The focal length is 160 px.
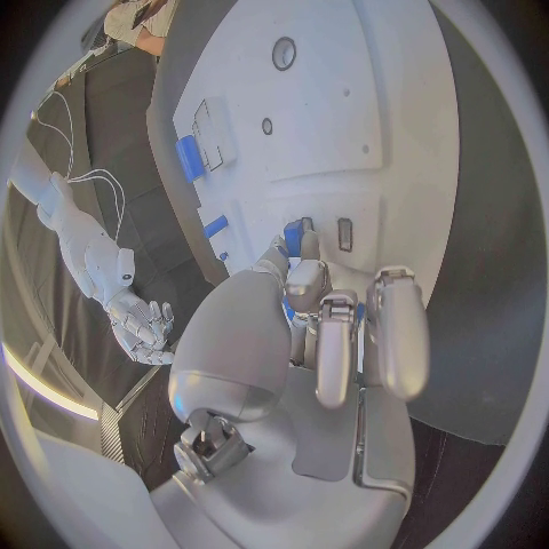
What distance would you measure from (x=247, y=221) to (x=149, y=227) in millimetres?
1026

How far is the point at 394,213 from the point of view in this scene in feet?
0.280

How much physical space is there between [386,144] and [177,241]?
4.141ft

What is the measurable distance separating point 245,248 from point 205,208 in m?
0.123

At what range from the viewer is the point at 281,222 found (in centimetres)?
16.2

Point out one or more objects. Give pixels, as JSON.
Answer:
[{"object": "small blue peg", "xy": [293, 239]}]

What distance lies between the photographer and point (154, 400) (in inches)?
29.43

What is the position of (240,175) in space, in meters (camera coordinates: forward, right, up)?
(0.173, -0.044, 0.100)

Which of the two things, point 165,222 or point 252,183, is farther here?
point 165,222

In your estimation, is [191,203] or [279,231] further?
[191,203]

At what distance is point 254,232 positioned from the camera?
217 millimetres

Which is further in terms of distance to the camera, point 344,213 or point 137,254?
point 137,254

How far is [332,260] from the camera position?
0.139 m

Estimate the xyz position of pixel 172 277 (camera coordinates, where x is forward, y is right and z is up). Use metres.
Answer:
(1.068, -0.827, -0.001)

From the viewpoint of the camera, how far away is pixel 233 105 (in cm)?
12.4

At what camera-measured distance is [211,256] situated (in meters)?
0.466

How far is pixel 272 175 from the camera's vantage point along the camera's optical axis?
135mm

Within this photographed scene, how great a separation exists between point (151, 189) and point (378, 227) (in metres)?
1.189
